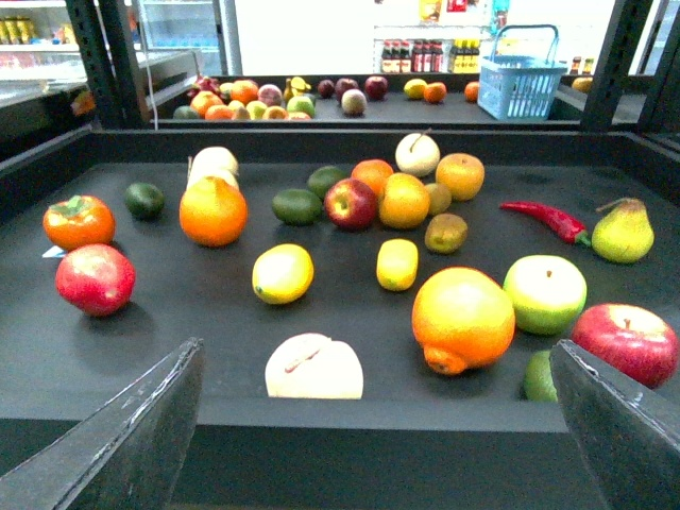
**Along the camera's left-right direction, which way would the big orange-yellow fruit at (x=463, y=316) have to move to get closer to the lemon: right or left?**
left

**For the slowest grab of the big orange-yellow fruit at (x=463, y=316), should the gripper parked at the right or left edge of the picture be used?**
left

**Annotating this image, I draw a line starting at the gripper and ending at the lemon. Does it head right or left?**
left

